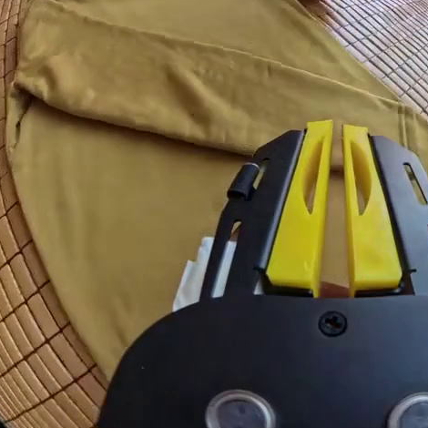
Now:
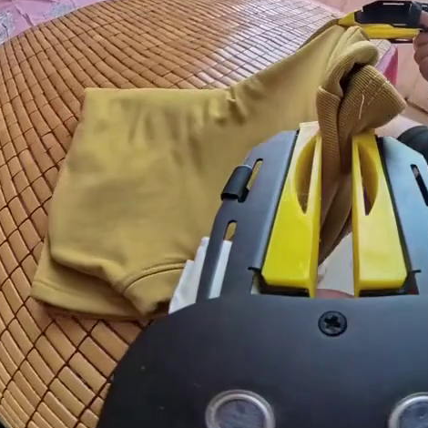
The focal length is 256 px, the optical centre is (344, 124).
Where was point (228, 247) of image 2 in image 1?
on the gripper
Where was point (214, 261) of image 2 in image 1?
on the gripper
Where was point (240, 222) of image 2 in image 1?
on the gripper
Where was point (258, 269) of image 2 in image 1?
on the gripper
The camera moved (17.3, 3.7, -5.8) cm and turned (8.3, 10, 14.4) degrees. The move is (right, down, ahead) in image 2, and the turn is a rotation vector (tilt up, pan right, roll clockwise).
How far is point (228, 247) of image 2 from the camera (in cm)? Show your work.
Match in image 1: it moves with the camera, so can't triangulate
Depth ≈ 6.5 cm
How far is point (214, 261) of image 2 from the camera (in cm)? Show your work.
Match in image 1: it moves with the camera, so can't triangulate
Depth ≈ 6.2 cm
